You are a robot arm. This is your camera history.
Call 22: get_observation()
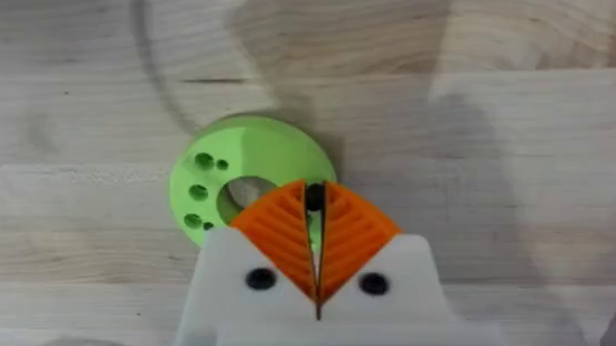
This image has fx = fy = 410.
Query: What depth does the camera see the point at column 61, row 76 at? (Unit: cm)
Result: 20 cm
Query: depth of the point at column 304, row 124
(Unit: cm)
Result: 21 cm
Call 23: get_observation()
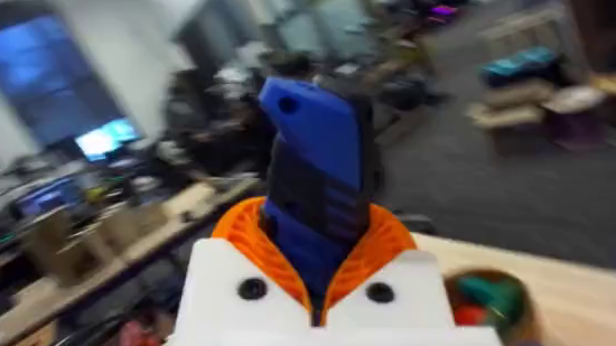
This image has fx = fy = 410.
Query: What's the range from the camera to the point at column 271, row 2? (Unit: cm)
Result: 564 cm
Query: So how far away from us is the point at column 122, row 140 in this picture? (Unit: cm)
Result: 582 cm
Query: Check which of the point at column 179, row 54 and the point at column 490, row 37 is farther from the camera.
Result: the point at column 179, row 54
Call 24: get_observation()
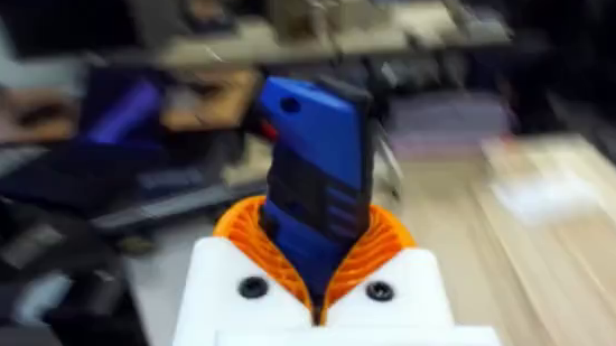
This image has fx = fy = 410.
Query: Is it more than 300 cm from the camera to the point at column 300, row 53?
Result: no
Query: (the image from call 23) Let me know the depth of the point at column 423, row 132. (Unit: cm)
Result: 430 cm
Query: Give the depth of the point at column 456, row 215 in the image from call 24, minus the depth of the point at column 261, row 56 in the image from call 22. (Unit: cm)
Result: 50 cm
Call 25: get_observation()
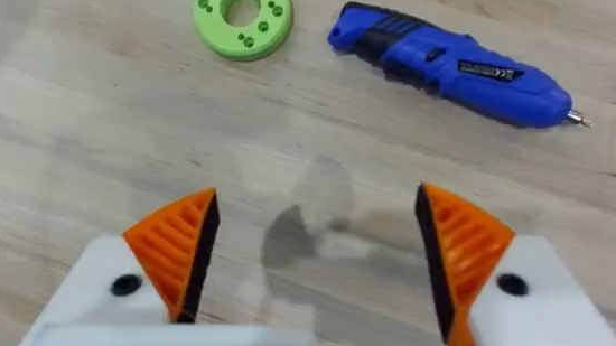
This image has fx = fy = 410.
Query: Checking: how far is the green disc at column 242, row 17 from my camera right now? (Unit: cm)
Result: 39 cm
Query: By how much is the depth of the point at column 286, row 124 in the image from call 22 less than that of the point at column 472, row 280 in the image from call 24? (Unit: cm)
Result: 37 cm
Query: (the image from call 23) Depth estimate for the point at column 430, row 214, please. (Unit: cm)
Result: 276 cm
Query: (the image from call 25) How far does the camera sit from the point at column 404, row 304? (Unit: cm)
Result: 35 cm
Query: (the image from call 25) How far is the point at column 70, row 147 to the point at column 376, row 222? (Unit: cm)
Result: 30 cm
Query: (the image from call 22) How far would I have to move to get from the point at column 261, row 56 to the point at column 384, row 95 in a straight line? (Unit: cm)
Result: 6 cm
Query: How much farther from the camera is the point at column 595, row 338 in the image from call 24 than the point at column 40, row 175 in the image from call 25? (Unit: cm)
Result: 10 cm
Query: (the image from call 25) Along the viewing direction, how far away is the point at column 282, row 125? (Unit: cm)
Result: 38 cm
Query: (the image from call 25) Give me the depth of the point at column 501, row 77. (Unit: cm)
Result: 32 cm
